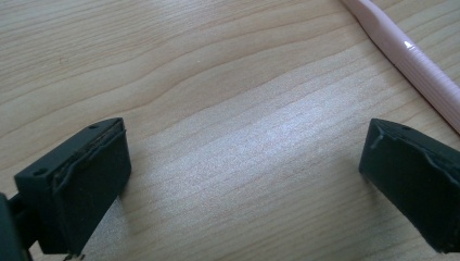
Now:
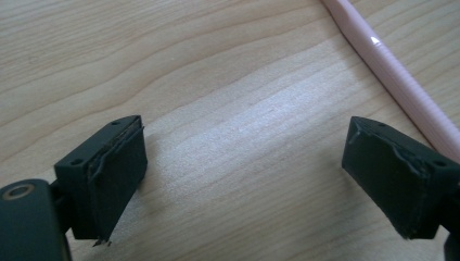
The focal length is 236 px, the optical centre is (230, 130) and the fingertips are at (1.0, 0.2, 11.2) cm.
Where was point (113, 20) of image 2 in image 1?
[141, 24]
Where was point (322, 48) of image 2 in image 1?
[351, 53]
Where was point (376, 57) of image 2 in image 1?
[410, 60]
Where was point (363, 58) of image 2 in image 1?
[395, 63]
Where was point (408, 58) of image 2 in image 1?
[443, 63]
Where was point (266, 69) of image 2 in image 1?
[293, 72]
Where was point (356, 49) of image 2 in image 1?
[386, 54]
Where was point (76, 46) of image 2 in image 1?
[105, 48]
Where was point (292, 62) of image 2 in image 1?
[320, 66]
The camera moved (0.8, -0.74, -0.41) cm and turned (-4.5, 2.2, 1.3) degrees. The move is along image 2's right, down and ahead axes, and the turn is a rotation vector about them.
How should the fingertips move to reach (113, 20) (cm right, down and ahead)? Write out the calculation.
Same point in image 1: (141, 24)
Lens distortion: small
Without the rotation = (141, 24) rotated by (4.5, -2.2, -1.3) degrees = (124, 1)
Shift in y = 1 - 20 = -19 px
Pixels from centre = 1 - 130 = -129 px
Depth = (focal length × move down - pixels from centre × move ahead) / shift = (236 × (-0.74) - (-129) × (-0.41)) / (-19) = (-174.64 - 52.89) / (-19) = -227.53 / (-19) = 12.0 cm
Right of the camera = (x - centre x) × depth / focal length = (113 - 230) × 12.0 / 236 = -5.9 cm
Down from the camera = (y - centre y) × depth / focal length = (20 - 130) × 12.0 / 236 = -5.6 cm
Offset = (right, down, depth) - fingertips = (-5.9, -5.6, 12.0) - (1.0, 0.2, 11.2) = (-6.9, -5.8, 0.8) cm
Would closing now pinch that exact spot? no
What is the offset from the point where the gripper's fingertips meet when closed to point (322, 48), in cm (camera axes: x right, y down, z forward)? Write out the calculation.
Same point in image 1: (351, 53)
Lens distortion: small
Without the rotation = (351, 53) rotated by (4.5, -2.2, -1.3) degrees = (341, 31)
Shift in x = 341 - 322 = 19 px
Pixels from centre = 341 - 230 = 111 px
Depth = (focal length × move right - pixels from centre × move ahead) / shift = (236 × 0.8 - 111 × (-0.41)) / 19 = (188.8 - (-45.51)) / 19 = 234.31 / 19 = 12.3 cm
Right of the camera = (x - centre x) × depth / focal length = (322 - 230) × 12.3 / 236 = 4.8 cm
Down from the camera = (y - centre y) × depth / focal length = (48 - 130) × 12.3 / 236 = -4.3 cm
Offset = (right, down, depth) - fingertips = (4.8, -4.3, 12.3) - (1.0, 0.2, 11.2) = (3.8, -4.5, 1.1) cm
Would closing now pinch that exact spot? no
